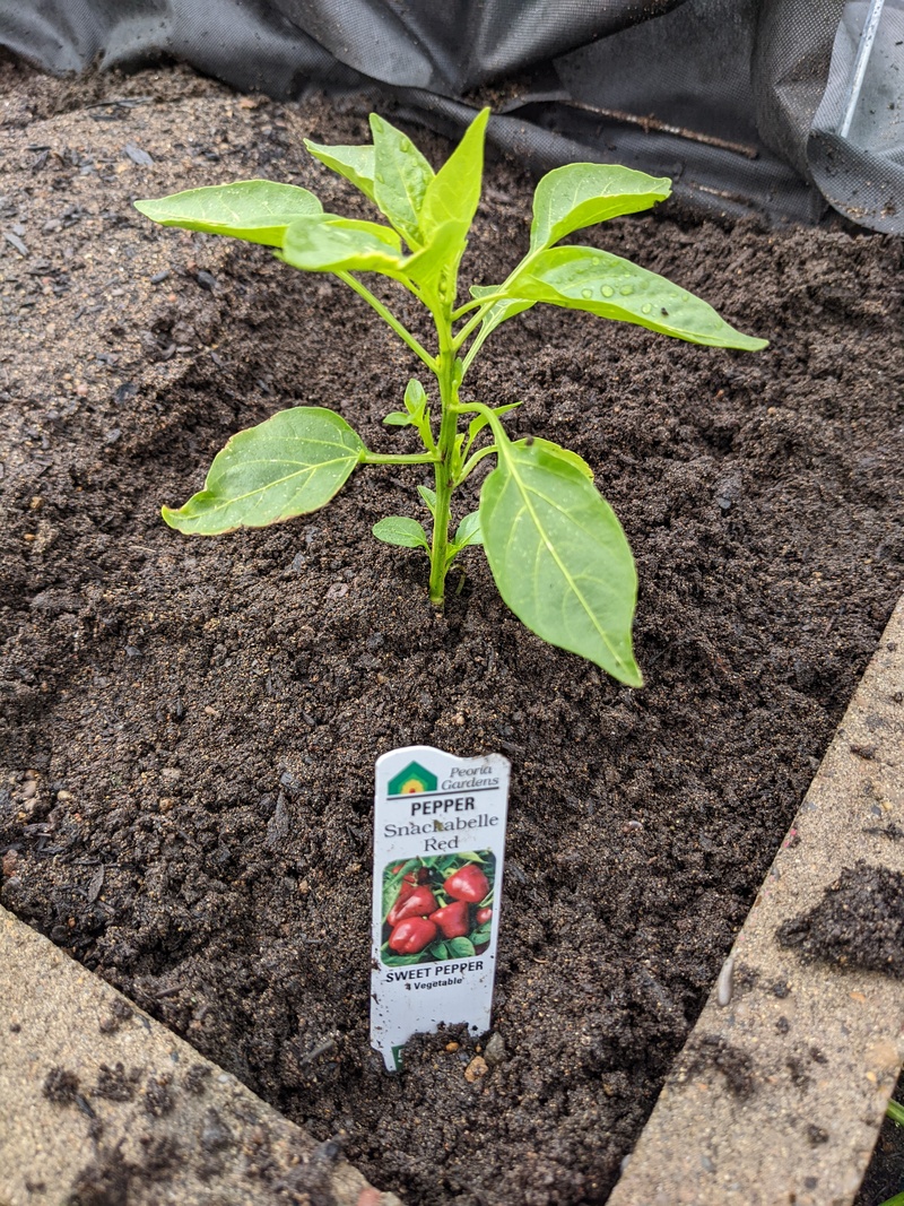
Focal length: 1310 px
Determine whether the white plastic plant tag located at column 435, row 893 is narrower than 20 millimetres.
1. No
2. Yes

1.

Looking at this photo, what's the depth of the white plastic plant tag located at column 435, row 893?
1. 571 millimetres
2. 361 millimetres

2.

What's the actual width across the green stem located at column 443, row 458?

4 millimetres.

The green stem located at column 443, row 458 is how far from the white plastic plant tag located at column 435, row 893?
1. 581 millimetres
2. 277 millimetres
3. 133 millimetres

3.

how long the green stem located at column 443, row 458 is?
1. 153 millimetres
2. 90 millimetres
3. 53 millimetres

2.

